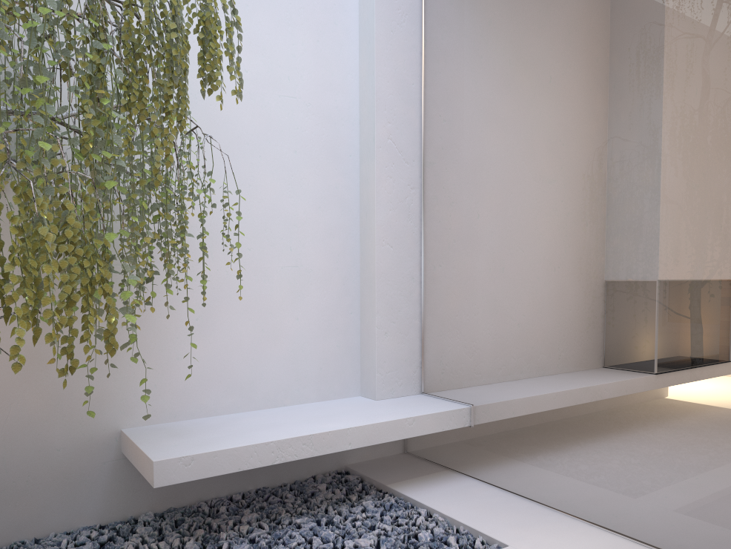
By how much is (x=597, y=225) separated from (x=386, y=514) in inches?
63.4

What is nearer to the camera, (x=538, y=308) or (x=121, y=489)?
(x=538, y=308)

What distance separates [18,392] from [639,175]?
2666 millimetres

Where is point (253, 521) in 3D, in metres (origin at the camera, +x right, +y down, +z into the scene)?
(-0.48, 1.12, 2.99)

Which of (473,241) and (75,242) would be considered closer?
(75,242)

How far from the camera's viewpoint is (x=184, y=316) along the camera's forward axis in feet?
10.8

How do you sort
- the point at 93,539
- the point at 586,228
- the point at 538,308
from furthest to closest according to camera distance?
the point at 93,539, the point at 538,308, the point at 586,228

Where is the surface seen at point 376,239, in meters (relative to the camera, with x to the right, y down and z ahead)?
(0.06, -0.19, 3.54)

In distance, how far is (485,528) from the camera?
8.29 feet

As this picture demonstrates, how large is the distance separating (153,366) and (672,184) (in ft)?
8.04

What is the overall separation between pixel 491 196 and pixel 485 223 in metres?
0.14

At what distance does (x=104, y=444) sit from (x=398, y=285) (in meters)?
1.54

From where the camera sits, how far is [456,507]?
280 cm

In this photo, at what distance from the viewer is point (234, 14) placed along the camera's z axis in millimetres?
2295

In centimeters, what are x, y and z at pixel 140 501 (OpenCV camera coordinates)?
(-99, 106, 321)

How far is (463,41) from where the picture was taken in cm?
332

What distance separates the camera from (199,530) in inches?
114

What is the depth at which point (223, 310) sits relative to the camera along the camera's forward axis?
11.1 ft

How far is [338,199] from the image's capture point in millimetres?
3654

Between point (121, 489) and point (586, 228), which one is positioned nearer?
point (586, 228)

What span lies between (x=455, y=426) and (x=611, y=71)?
184cm

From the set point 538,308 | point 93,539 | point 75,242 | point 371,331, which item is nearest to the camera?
point 75,242

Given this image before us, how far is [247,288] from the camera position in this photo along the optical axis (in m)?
3.43
